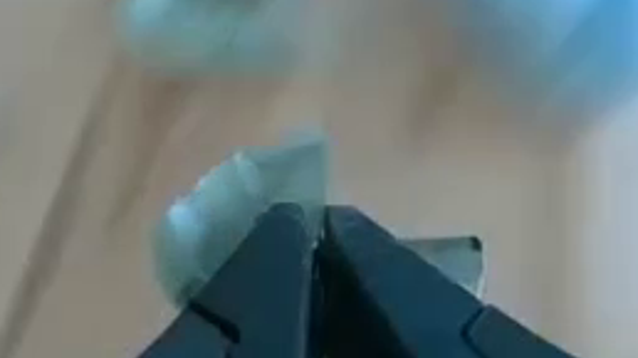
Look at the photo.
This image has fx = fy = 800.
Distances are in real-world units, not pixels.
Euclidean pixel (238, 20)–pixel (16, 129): 6 centimeters.
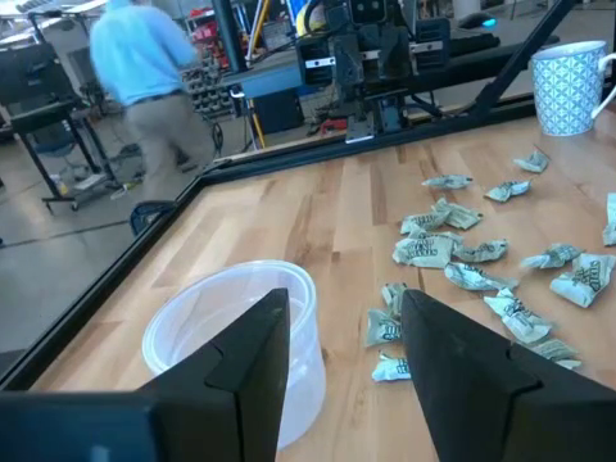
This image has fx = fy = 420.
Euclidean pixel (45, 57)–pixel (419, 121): 339 centimeters.
